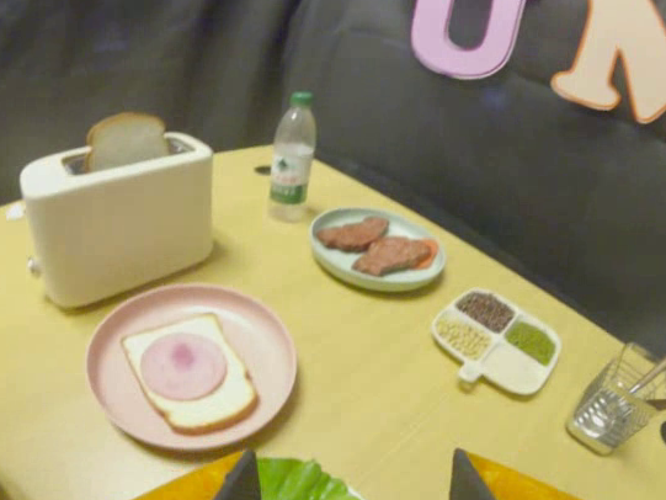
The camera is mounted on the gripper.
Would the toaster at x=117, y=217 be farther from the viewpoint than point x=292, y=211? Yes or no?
no

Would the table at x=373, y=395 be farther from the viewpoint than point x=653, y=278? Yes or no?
no

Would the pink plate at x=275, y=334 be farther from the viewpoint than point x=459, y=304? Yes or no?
no

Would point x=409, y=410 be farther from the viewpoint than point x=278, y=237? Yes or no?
no

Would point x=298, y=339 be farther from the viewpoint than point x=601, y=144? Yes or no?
no

